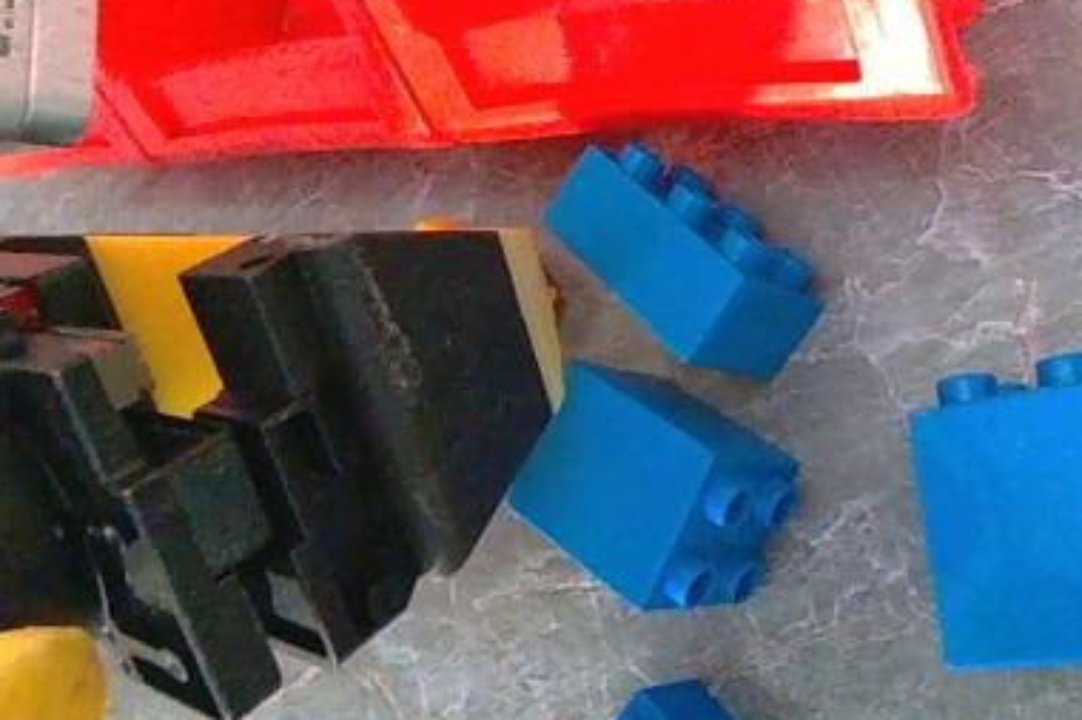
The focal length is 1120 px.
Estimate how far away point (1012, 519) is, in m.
0.16
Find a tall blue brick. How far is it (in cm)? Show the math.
Pixel: (1046, 488)
Edges: (1036, 384), (1081, 660)
Span in pixels = sqrt((1081 - 1036)^2 + (660 - 384)^2) = 280 px
Actual span: about 3.8 cm
Distance from the camera = focal length * actual span / span in pixels = 1120 * 3.8 / 280 = 15.2 cm
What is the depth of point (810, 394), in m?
0.22
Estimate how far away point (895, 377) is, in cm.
20.9
